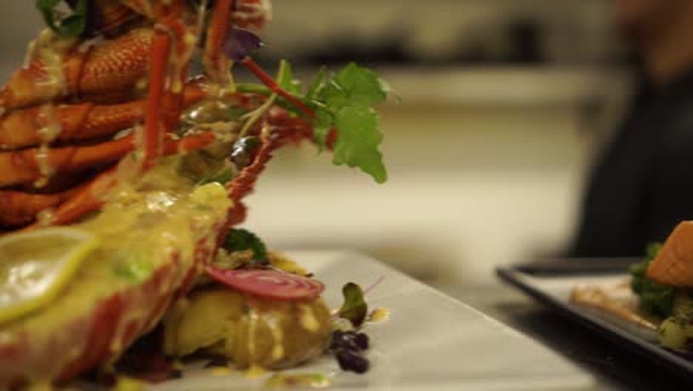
The green vegetable garnish @ (341, 114) lies at roughly 0.435 metres from the camera.
The camera depth at the lobster leg @ (108, 181) is 0.401 metres.
Pixel (116, 101) has a depth from the camera of 0.428 metres.
Pixel (317, 331) appears at a camera distance of 0.389 metres.
The depth of pixel (139, 216) is 0.380 metres.
